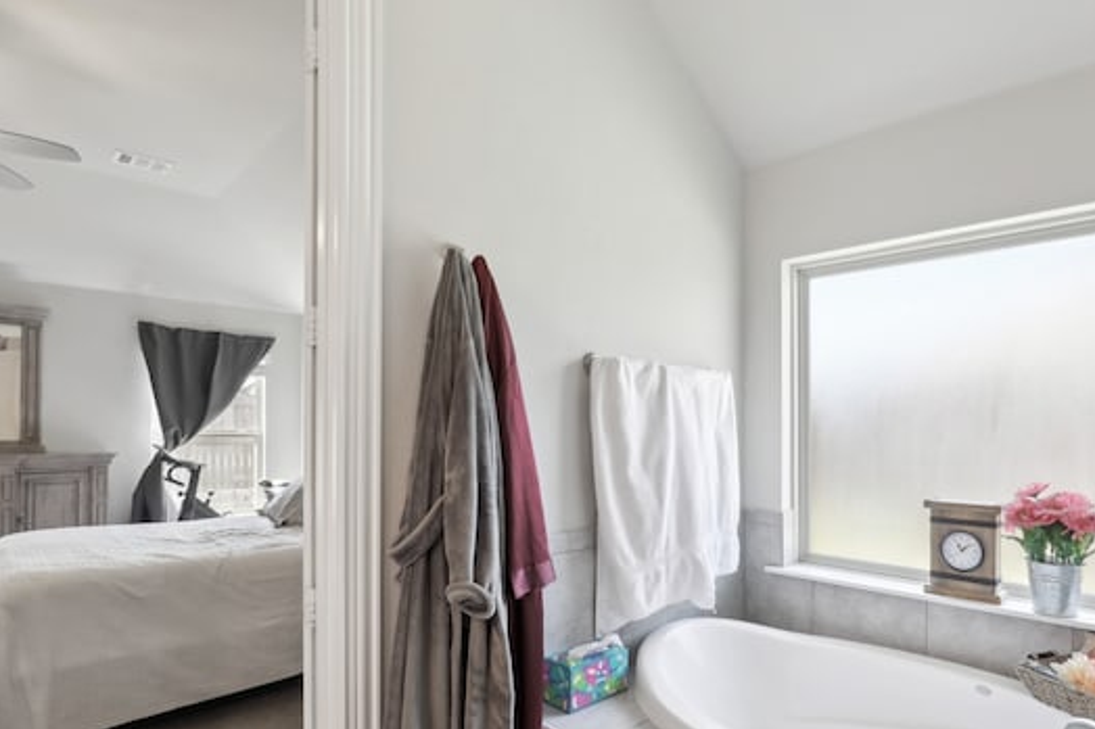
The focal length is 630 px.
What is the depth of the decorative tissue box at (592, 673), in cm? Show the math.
Edge pixels: (544, 691), (629, 657)
Physical span ≈ 24.3 cm
Span in the image = √((629 − 544)² + (691 − 657)²) = 92 px
Distance = focal length × physical span / span in the image = 630 × 24.3 / 92 = 166.4 cm
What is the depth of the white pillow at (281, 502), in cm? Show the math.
Edge pixels: (278, 482), (278, 527)
Physical span ≈ 25.5 cm
Span in the image = 527 − 482 = 45 px
Distance = focal length × physical span / span in the image = 630 × 25.5 / 45 = 357.0 cm
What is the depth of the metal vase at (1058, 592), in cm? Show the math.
Edge pixels: (1055, 563), (1055, 618)
Physical span ≈ 15.8 cm
Span in the image = 618 − 563 = 55 px
Distance = focal length × physical span / span in the image = 630 × 15.8 / 55 = 181.0 cm
